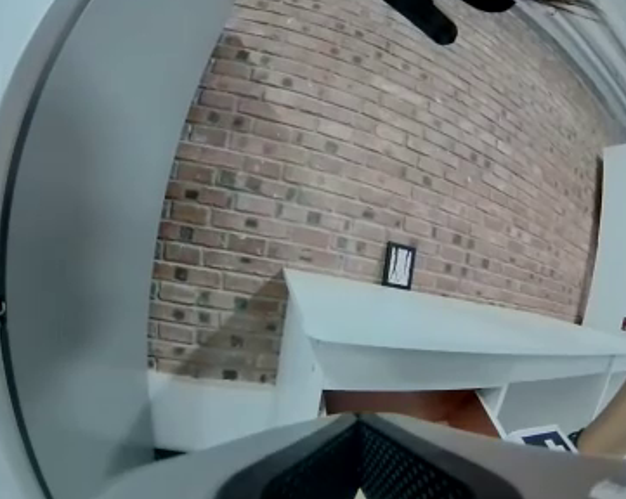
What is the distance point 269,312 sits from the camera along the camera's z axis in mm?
799

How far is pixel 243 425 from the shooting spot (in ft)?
2.558

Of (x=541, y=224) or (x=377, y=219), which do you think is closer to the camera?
(x=377, y=219)

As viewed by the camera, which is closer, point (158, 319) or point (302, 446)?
point (302, 446)

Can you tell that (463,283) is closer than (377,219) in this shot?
No

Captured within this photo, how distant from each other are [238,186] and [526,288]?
1.312 m

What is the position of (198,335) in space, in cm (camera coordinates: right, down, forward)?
(-36.0, 25.6, 76.1)

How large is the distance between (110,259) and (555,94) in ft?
6.840

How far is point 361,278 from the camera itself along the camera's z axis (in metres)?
0.849

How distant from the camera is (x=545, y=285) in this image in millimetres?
1031

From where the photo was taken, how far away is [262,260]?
79.5cm

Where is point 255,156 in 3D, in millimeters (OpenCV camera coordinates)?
(-175, -281, 786)

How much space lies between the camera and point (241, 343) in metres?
0.784

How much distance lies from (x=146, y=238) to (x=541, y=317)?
1446mm

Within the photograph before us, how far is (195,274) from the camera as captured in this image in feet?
2.493

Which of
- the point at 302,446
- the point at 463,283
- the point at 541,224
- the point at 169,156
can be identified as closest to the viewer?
the point at 302,446

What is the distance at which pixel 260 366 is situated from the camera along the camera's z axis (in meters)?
0.793

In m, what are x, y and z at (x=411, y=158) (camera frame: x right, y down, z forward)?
(0.342, -0.332, 0.876)

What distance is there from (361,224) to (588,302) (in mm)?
1517

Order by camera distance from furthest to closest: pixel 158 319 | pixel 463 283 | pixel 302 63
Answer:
pixel 463 283
pixel 302 63
pixel 158 319

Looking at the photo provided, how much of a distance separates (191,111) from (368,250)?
2.323 ft

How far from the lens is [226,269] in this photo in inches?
30.55

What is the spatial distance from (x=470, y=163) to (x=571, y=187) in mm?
834
